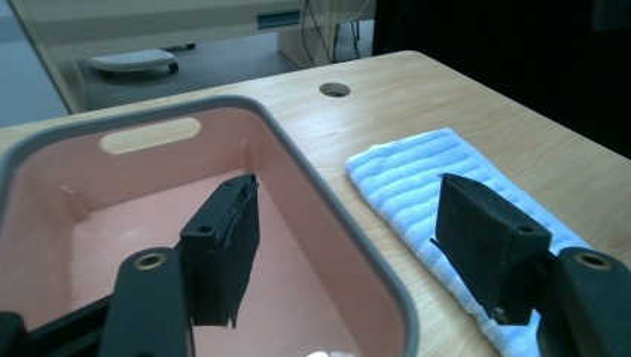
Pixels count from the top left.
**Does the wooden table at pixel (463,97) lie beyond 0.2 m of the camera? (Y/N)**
Y

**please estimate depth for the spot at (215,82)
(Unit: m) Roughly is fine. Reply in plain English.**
The range from the camera to the spot at (215,82) is 1.72 m.

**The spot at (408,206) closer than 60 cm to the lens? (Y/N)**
Y

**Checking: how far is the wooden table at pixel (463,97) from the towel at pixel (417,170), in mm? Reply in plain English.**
The towel at pixel (417,170) lies at a distance from the wooden table at pixel (463,97) of about 242 mm.

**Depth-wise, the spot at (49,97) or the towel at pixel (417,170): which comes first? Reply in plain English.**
Comparing how far the spot at (49,97) and the towel at pixel (417,170) are from the camera, the nearer is the towel at pixel (417,170).

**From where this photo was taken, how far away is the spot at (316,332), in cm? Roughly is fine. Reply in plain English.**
The spot at (316,332) has a depth from the camera of 23 cm.

